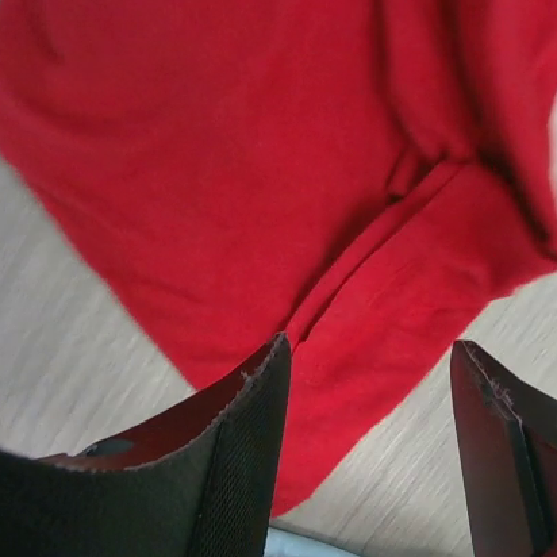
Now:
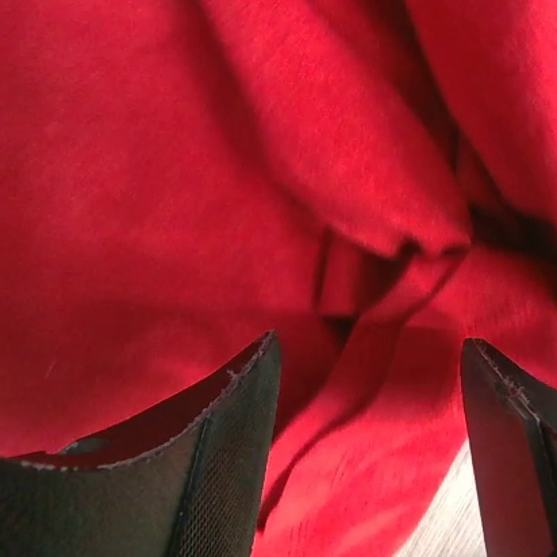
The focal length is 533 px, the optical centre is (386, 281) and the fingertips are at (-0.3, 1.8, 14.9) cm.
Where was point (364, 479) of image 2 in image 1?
[374, 341]
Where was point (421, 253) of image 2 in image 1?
[447, 159]
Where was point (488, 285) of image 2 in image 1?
[479, 182]
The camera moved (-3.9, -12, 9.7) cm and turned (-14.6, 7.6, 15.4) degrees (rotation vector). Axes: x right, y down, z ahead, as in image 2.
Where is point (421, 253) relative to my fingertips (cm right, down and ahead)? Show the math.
Match in image 1: (447, 159)
Lens distortion: small
Without the rotation = (447, 159) rotated by (14.6, -7.6, -15.4) degrees = (322, 2)
Shift in y = 2 - 253 = -251 px
Pixels from centre = 2 - 281 = -279 px
Depth = (focal length * move down - pixels from centre * move ahead) / shift = (533 * (-12) - (-279) * 9.7) / (-251) = (-6396 - (-2706.3)) / (-251) = -3689.7 / (-251) = 14.7 cm
Right of the camera = (x - centre x) * depth / focal length = (421 - 386) * 14.7 / 533 = 1.0 cm
Down from the camera = (y - centre y) * depth / focal length = (253 - 281) * 14.7 / 533 = -0.8 cm
From the fingertips = (right, down, depth) - fingertips = (1.0, -0.8, 14.7) - (-0.3, 1.8, 14.9) = (1.3, -2.6, -0.2) cm
Would closing now pinch that exact spot? no
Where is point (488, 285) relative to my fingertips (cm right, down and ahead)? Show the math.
Match in image 1: (479, 182)
Lens distortion: small
Without the rotation = (479, 182) rotated by (14.6, -7.6, -15.4) degrees = (362, 21)
Shift in y = 21 - 285 = -264 px
Pixels from centre = 21 - 281 = -260 px
Depth = (focal length * move down - pixels from centre * move ahead) / shift = (533 * (-12) - (-260) * 9.7) / (-264) = (-6396 - (-2522)) / (-264) = -3874 / (-264) = 14.7 cm
Right of the camera = (x - centre x) * depth / focal length = (488 - 386) * 14.7 / 533 = 2.8 cm
Down from the camera = (y - centre y) * depth / focal length = (285 - 281) * 14.7 / 533 = 0.1 cm
From the fingertips = (right, down, depth) - fingertips = (2.8, 0.1, 14.7) - (-0.3, 1.8, 14.9) = (3.1, -1.7, -0.2) cm
Would closing now pinch that exact spot? maybe
